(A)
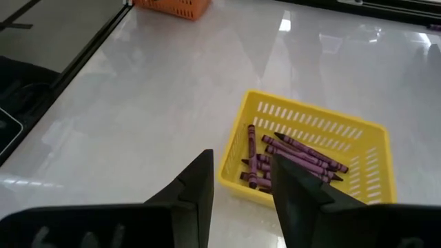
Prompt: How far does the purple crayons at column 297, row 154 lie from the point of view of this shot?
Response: 25.5 centimeters

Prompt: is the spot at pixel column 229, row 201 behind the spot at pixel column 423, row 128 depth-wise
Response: no

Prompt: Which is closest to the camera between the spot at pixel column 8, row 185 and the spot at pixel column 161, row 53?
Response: the spot at pixel column 8, row 185

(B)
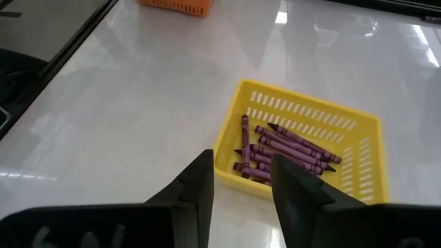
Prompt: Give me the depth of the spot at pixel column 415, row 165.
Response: 27.1 centimeters

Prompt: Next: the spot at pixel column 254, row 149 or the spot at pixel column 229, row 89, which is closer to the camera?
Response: the spot at pixel column 254, row 149

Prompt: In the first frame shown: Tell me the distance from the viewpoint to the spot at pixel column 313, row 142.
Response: 26.8 centimeters

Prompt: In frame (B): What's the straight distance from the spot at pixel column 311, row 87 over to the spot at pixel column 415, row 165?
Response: 15.9 centimeters

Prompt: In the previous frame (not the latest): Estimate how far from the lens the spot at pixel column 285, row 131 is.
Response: 26.9 centimeters

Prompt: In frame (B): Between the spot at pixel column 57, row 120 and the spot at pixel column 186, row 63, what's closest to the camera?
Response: the spot at pixel column 57, row 120

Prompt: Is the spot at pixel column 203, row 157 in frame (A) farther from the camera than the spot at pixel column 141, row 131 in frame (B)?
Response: no

